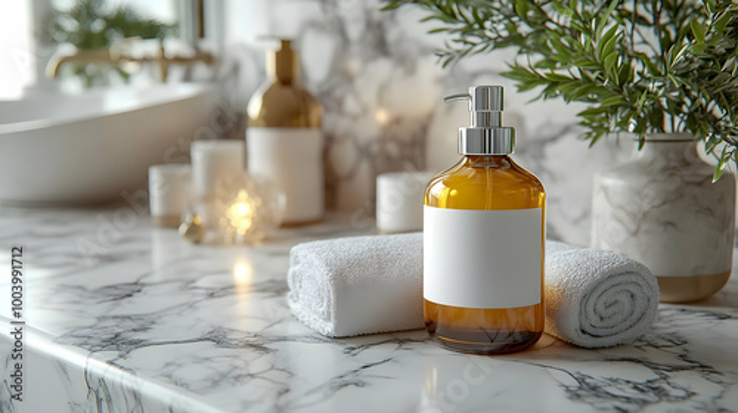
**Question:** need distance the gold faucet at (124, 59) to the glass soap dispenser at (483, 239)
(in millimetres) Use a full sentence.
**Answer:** The 3D distance between the gold faucet at (124, 59) and the glass soap dispenser at (483, 239) comes to 994 millimetres.

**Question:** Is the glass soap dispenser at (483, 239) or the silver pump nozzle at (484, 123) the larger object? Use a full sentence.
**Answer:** Between the silver pump nozzle at (484, 123) and the glass soap dispenser at (483, 239), the one that would be longer end to end is the glass soap dispenser.

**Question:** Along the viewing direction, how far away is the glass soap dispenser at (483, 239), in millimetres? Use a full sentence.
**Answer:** Relative to the camera, the glass soap dispenser at (483, 239) sits at a depth of 774 millimetres.

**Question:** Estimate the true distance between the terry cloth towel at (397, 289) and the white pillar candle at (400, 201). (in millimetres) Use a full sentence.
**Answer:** The distance of the terry cloth towel at (397, 289) from the white pillar candle at (400, 201) is about 357 millimetres.

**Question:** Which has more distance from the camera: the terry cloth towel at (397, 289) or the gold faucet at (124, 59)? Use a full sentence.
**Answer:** Comparing how far the gold faucet at (124, 59) and the terry cloth towel at (397, 289) are from the camera, the farther is the gold faucet.

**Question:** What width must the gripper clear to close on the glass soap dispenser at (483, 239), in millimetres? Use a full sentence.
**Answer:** The breadth of the glass soap dispenser at (483, 239) is about 78 millimetres.

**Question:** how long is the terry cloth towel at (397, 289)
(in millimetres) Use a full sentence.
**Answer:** The physical length of the terry cloth towel at (397, 289) comes to roughly 259 millimetres.

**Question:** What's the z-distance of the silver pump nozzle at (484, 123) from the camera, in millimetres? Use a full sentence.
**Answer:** The silver pump nozzle at (484, 123) sits 777 millimetres from the camera.

